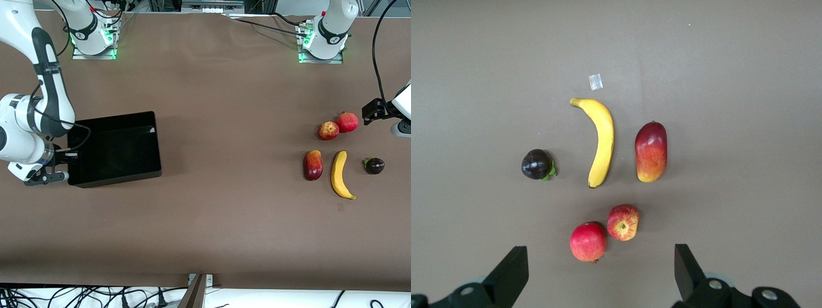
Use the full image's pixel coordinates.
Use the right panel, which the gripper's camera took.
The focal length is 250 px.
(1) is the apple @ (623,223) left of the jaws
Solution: No
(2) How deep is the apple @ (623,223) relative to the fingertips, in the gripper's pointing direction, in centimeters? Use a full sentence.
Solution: The forward distance from the fingertips along the tool axis to the apple @ (623,223) is 31.9 centimeters.
